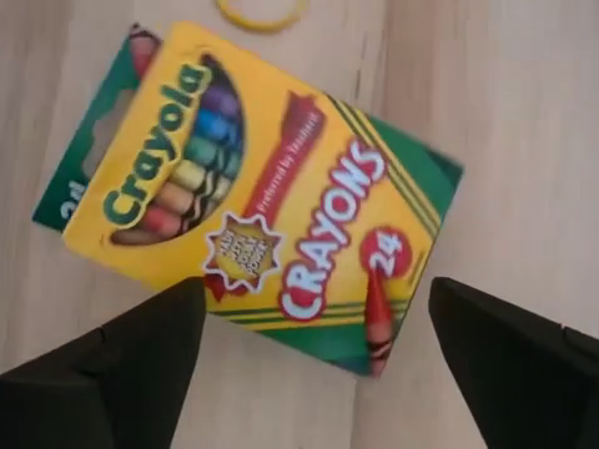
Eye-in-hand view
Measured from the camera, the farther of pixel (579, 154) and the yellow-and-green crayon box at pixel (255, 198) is pixel (579, 154).
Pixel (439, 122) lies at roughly 15.7 cm from the camera.
